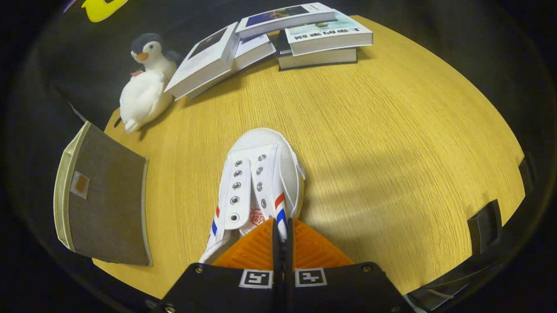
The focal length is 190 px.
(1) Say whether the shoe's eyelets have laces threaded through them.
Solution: No, the shoe's eyelets are empty, with no laces threaded through them.
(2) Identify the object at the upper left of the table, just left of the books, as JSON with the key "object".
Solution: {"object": "plush penguin"}
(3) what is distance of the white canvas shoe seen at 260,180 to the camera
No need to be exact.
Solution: 0.17 meters.
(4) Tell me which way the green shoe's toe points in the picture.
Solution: The shoe is white rather than green, and its toe points towards the top of the picture.
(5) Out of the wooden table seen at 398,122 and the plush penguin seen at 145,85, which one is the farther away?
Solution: The plush penguin.
